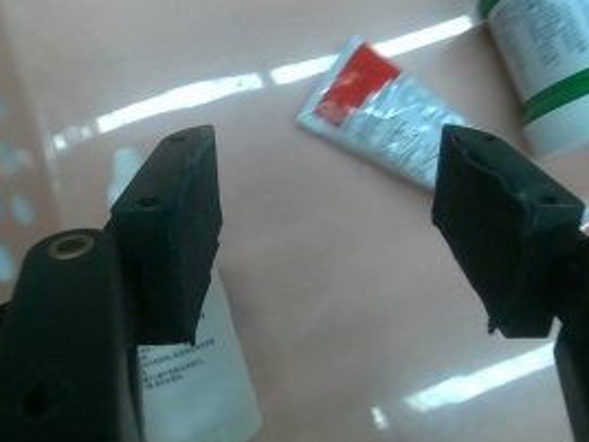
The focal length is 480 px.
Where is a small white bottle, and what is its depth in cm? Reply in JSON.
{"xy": [194, 385], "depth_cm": 11.9}
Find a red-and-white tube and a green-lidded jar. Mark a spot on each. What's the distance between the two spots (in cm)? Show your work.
Red-and-white tube: pixel (385, 122), depth ~ 15.1 cm
Green-lidded jar: pixel (583, 34), depth ~ 12.7 cm
Difference in the image plane ~ 5.3 cm
Depth difference = 15.1 - 12.7 = 2.4 cm
Distance = sqrt(difference in the image plane**2 + depth difference**2) = sqrt(5.3**2 + 2.4**2) = 5.8 cm
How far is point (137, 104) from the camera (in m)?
0.154
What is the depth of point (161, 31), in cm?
15.8
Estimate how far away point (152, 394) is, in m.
0.115
